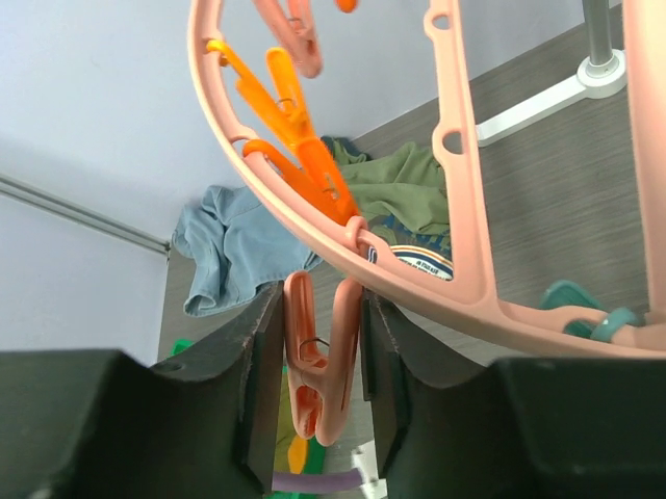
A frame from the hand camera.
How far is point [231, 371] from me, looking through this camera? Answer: 2.9 inches
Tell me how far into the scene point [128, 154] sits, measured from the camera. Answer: 30.5 inches
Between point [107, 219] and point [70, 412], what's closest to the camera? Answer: point [70, 412]
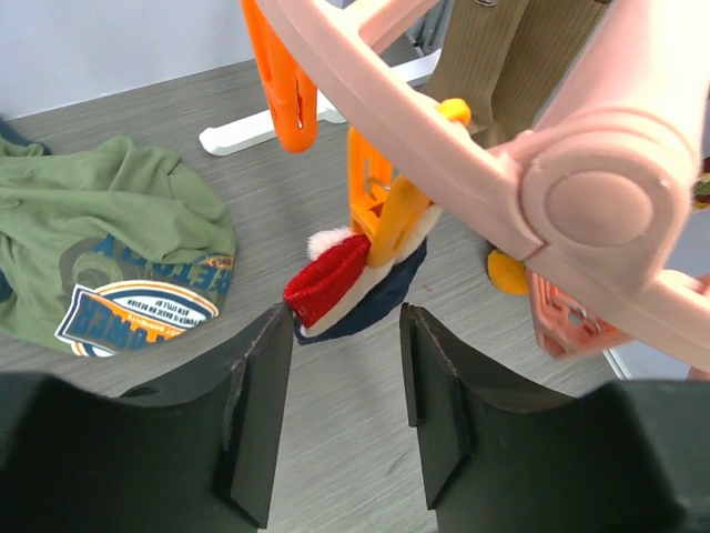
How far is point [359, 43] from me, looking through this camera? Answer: 3.4 inches
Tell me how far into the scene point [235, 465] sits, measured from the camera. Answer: 3.3 inches
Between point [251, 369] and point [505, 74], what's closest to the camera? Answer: point [251, 369]
